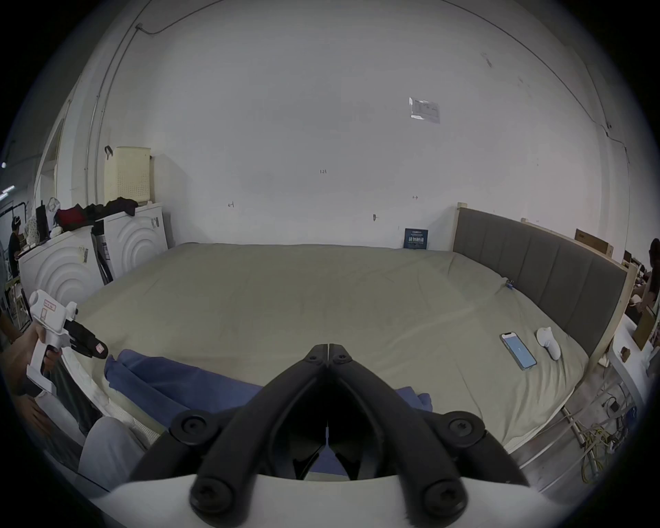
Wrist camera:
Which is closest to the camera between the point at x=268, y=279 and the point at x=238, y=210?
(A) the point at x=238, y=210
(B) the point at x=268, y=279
(B)
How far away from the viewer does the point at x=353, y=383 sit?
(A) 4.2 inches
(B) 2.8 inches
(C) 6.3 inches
(B)
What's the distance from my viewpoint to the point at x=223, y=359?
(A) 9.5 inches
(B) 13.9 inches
(B)
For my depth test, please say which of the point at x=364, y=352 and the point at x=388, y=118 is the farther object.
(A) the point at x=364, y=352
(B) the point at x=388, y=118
(B)
